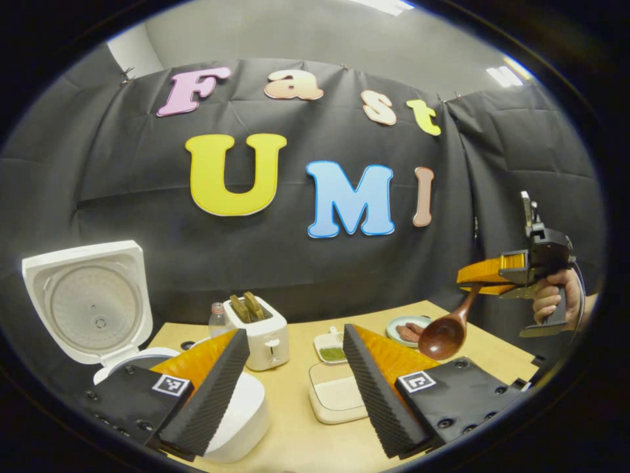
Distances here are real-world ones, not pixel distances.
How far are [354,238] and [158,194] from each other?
29.74 inches

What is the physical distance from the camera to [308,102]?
0.691 m

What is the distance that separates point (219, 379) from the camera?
72mm

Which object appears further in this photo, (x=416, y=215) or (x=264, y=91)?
(x=416, y=215)

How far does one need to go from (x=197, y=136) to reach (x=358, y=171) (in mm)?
631

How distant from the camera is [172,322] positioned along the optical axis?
64.6cm

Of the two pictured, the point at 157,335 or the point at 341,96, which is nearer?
the point at 157,335

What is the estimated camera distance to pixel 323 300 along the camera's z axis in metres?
0.823

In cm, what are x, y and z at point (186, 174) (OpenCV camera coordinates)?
(-43.2, -24.6, 58.6)

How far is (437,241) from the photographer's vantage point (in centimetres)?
93.5

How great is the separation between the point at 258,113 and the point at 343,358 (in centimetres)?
100.0

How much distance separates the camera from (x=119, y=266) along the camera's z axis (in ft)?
0.765

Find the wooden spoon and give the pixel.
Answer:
[443,335]

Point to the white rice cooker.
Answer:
(238, 420)

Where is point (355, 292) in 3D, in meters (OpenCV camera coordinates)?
(0.176, 0.270, 0.856)

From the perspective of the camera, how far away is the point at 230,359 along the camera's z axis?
0.094 meters

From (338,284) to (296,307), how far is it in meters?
0.200

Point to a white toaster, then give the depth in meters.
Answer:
(258, 328), 0.461 meters

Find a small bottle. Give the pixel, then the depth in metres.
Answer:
[216, 318], 0.458 metres

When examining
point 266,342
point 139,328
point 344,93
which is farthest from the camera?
point 344,93

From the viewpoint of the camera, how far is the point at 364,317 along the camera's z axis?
81.0cm
